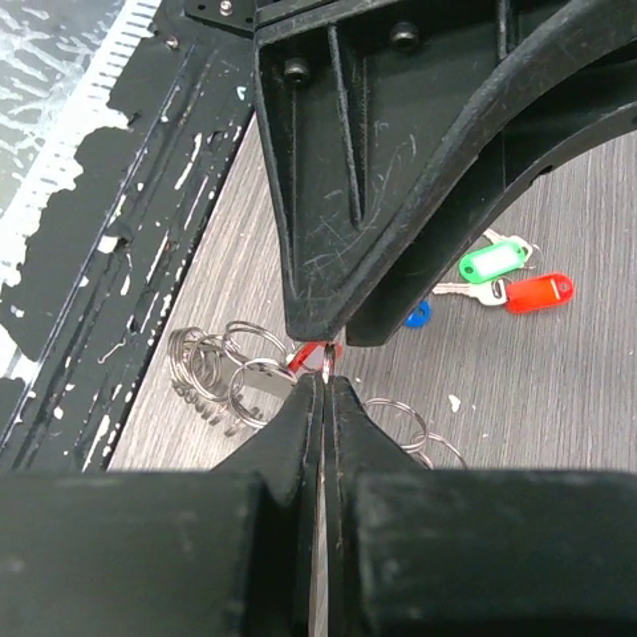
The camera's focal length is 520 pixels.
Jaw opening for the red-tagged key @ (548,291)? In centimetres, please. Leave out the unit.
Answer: 2.2
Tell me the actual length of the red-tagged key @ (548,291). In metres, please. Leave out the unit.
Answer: 0.047
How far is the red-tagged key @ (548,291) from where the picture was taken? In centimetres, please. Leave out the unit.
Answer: 35.3
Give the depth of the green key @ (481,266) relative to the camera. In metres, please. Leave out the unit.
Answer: 0.361
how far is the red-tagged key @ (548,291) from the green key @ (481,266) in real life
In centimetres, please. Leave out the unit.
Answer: 4.8
